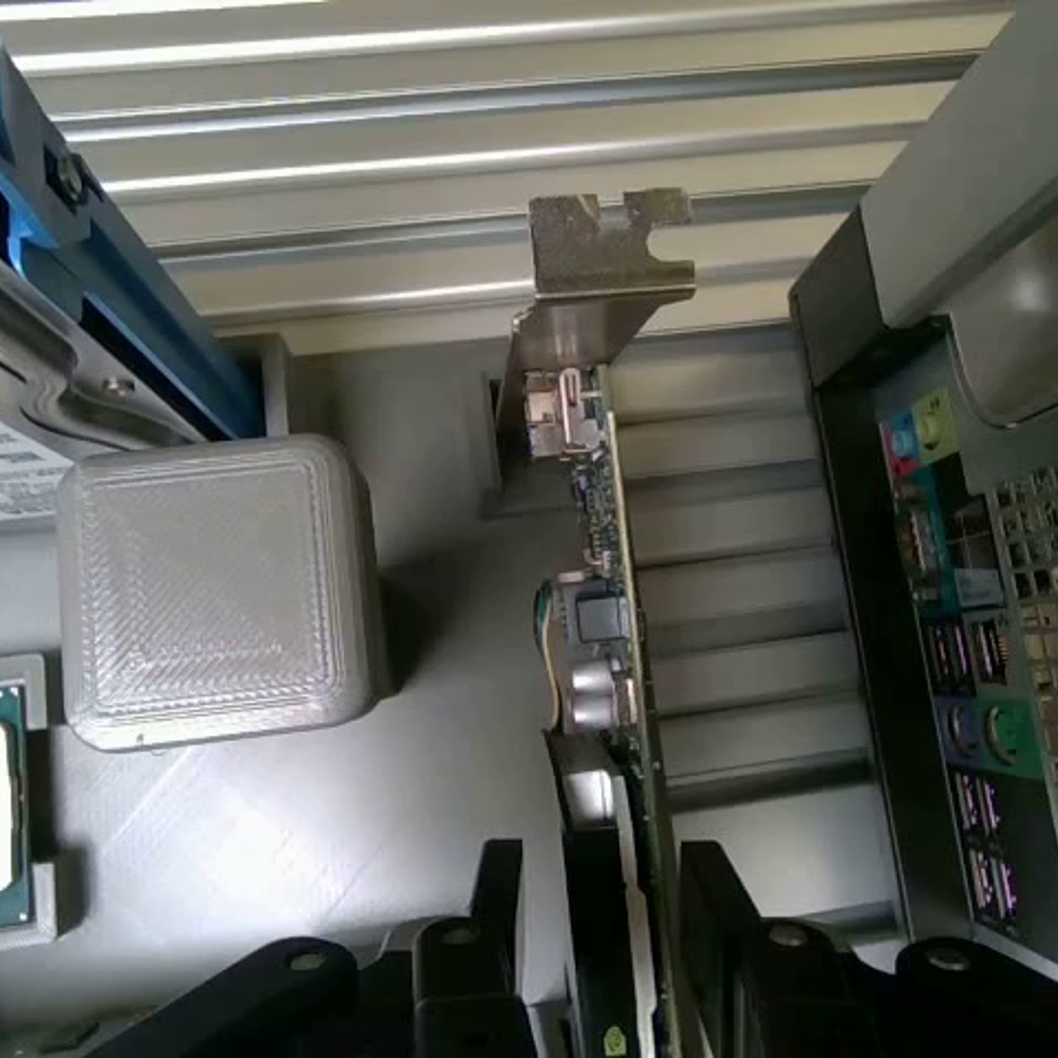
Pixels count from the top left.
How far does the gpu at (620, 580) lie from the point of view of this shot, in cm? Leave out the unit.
14.1

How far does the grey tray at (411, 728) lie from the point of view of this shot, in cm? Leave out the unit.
21.6

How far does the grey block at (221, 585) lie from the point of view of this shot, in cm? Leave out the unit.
7.9

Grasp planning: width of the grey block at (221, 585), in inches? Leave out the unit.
1.1

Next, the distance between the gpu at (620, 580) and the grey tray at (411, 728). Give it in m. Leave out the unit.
0.096

